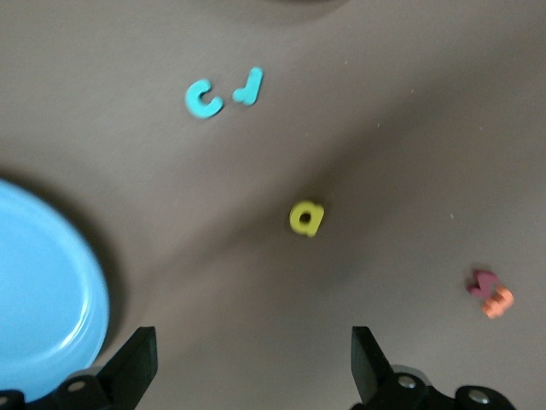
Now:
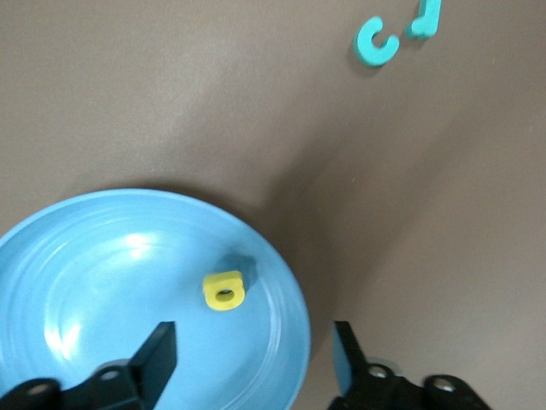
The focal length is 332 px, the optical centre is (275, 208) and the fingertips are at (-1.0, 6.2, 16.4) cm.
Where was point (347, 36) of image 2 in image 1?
[178, 91]
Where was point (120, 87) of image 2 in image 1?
out of view
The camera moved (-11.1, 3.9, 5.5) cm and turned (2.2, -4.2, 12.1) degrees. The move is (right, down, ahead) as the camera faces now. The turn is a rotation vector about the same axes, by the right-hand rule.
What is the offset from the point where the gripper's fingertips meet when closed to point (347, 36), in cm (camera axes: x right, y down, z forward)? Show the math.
Match in image 1: (178, 91)
Lens distortion: small
Corrected for the turn = (178, 91) rotated by (-2.2, 4.2, -12.1) degrees = (185, 127)
Shift in x = 185 - 347 = -162 px
Pixels from centre = 185 - 275 = -90 px
Depth = (focal length · move right - pixels from centre · move ahead) / shift = (332 · (-11.1) - (-90) · 5.5) / (-162) = (-3685.2 - (-495)) / (-162) = -3190.2 / (-162) = 19.7 cm
Right of the camera = (x - centre x) · depth / focal length = (347 - 275) · 19.7 / 332 = 4.3 cm
Down from the camera = (y - centre y) · depth / focal length = (36 - 208) · 19.7 / 332 = -10.2 cm
From the fingertips = (right, down, depth) - fingertips = (4.3, -10.2, 19.7) - (-1.0, 6.2, 16.4) = (5.3, -16.4, 3.3) cm
Would the fingertips close on that exact spot? no
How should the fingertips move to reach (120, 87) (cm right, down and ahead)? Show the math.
Match in image 1: out of view, so can't triangulate
Estimated depth ≈ 18.7 cm
Right of the camera = (x - centre x) · depth / focal length = (120 - 275) · 18.7 / 332 = -8.7 cm
Down from the camera = (y - centre y) · depth / focal length = (87 - 208) · 18.7 / 332 = -6.8 cm
From the fingertips = (right, down, depth) - fingertips = (-8.7, -6.8, 18.7) - (-1.0, 6.2, 16.4) = (-7.7, -13.0, 2.3) cm
Would the fingertips close on that exact spot? no
